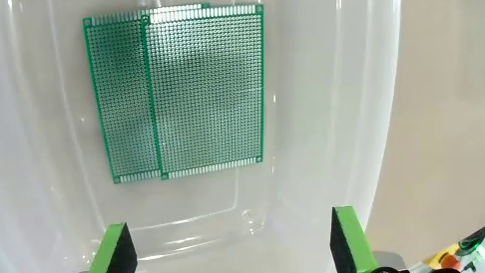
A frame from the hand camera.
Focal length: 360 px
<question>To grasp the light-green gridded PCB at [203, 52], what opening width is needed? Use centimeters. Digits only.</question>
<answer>8.1</answer>
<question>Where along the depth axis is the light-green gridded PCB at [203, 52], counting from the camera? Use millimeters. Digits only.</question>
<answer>237</answer>
